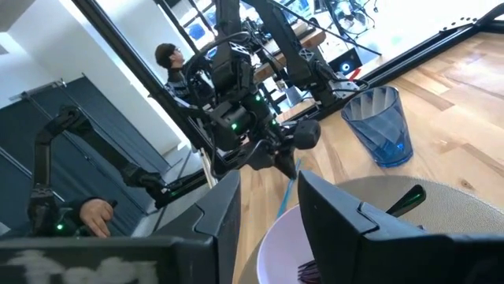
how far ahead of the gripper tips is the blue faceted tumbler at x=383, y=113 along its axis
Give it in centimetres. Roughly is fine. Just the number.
26

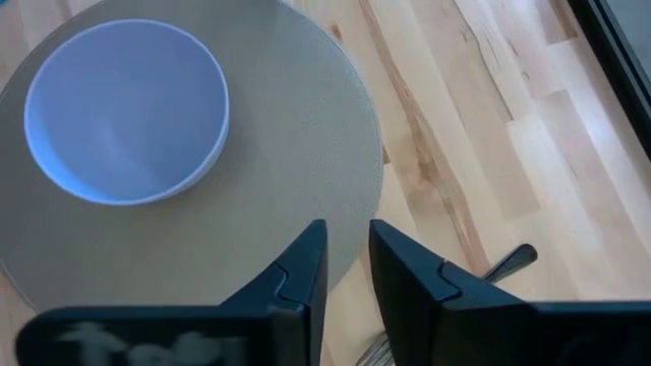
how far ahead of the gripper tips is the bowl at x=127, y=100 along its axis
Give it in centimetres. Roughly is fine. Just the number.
22

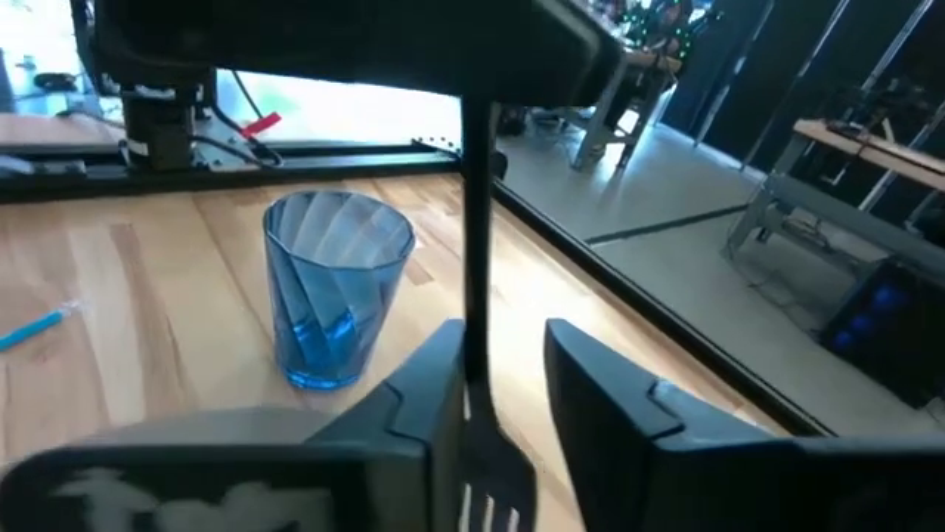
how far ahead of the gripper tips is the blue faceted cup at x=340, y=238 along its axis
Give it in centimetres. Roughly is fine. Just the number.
21

